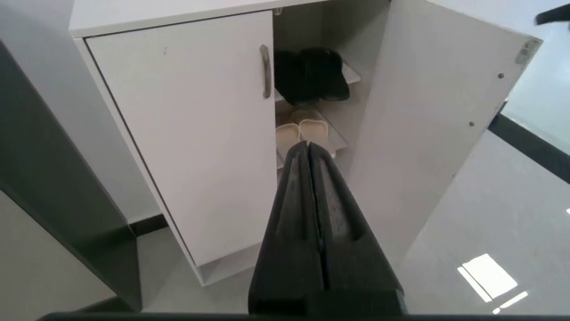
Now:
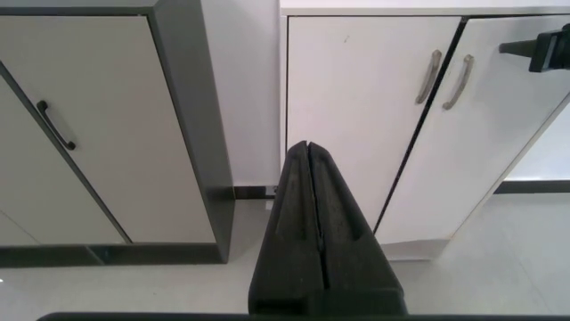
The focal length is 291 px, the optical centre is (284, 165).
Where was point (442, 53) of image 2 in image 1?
[268, 47]
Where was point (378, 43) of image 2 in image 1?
[199, 49]
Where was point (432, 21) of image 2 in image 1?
[245, 19]
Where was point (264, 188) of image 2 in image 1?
[162, 216]
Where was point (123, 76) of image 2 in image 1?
out of view
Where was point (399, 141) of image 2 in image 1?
[264, 137]
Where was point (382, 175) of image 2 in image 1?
[262, 173]
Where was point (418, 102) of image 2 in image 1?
[265, 96]
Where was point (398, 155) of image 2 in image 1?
[269, 150]
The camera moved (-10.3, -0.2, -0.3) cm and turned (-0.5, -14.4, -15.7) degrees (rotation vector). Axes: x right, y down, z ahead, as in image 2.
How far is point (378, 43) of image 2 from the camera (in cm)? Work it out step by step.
Match in image 1: (199, 49)
Lens distortion: small
With the camera's turn undone = (199, 49) rotated by (0.5, 14.4, 15.7) degrees = (307, 41)
Parallax in x = 307 - 378 = -71 px
Pixels from centre = 307 - 284 = 23 px
Depth = (focal length * move right - pixels from centre * move ahead) / parallax = (291 * (-10.3) - 23 * (-0.3)) / (-71) = (-2997.3 - (-6.9)) / (-71) = -2990.4 / (-71) = 42.1 cm
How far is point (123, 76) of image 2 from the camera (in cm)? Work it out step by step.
Match in image 1: out of view, so can't triangulate
Depth by eye ≈ 44.1 cm
